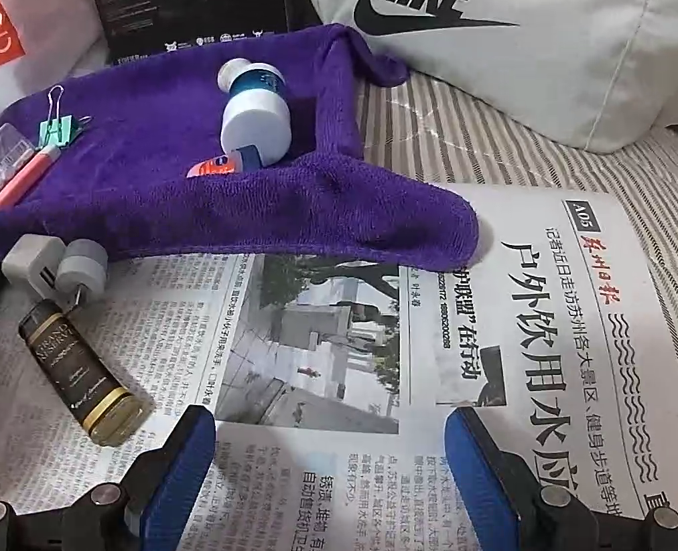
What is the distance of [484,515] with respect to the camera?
0.249 ft

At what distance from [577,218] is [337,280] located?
11.5 centimetres

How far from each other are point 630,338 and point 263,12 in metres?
0.402

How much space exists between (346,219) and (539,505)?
0.117 metres

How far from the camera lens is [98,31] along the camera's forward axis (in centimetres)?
35.2

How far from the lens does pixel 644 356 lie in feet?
0.407

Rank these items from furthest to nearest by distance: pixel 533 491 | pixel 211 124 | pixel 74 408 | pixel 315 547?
pixel 211 124 → pixel 74 408 → pixel 315 547 → pixel 533 491

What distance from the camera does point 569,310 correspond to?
140 mm

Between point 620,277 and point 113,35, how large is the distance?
50.2cm

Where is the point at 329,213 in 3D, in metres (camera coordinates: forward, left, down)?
(0.153, 0.003, -0.023)

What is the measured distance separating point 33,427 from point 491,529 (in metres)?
0.161

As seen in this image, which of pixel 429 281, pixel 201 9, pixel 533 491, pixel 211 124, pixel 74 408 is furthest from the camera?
pixel 201 9

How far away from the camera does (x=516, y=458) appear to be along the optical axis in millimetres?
83

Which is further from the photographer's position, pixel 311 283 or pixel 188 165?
pixel 188 165

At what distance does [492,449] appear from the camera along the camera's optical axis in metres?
0.087

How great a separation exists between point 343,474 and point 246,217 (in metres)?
0.100

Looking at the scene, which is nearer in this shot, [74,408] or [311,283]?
[74,408]

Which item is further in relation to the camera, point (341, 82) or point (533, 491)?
point (341, 82)

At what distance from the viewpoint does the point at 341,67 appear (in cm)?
22.6

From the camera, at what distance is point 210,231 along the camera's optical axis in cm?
16.4

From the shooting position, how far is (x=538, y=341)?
0.134 meters

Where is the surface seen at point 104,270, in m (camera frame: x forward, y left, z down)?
(0.159, 0.102, -0.004)

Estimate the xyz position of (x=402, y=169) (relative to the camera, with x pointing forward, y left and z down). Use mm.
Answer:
(212, -34, -57)
